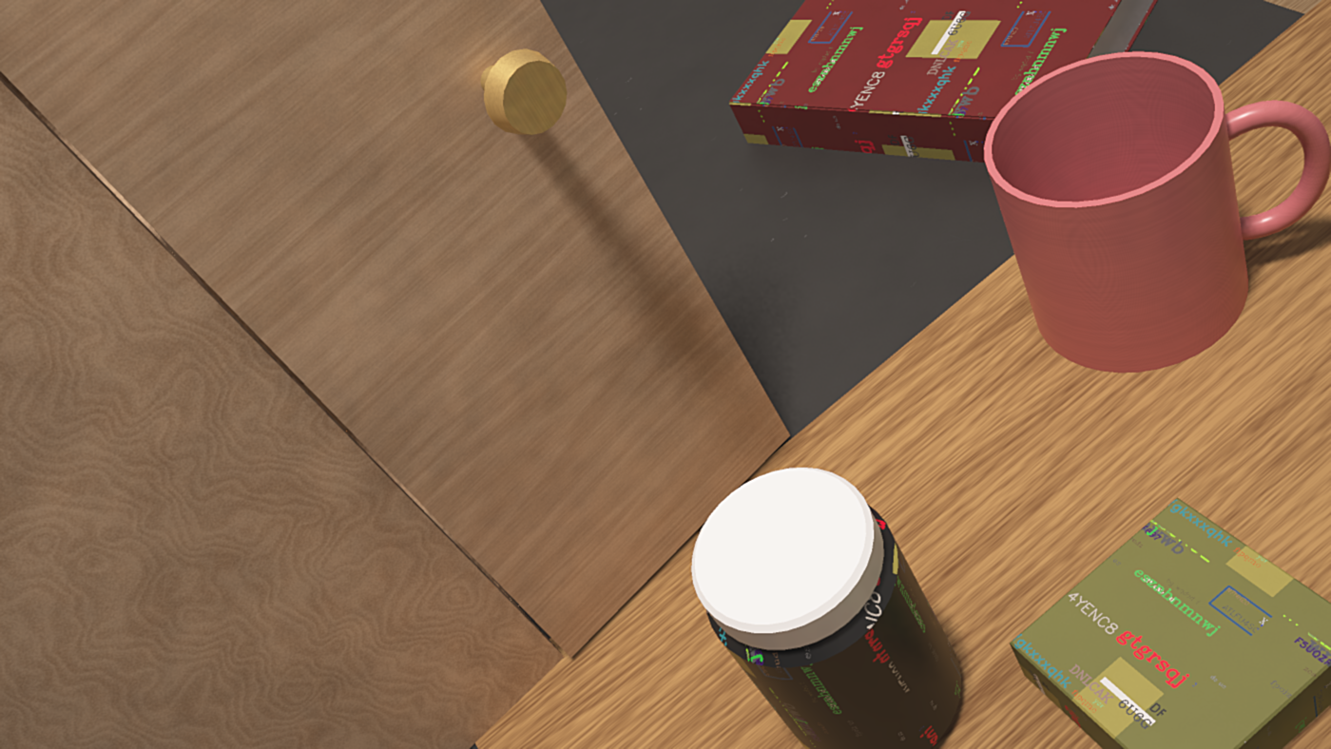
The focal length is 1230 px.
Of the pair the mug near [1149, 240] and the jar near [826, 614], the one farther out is the mug.
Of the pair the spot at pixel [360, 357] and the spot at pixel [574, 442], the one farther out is the spot at pixel [574, 442].
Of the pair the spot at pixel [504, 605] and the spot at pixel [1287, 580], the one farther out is the spot at pixel [504, 605].
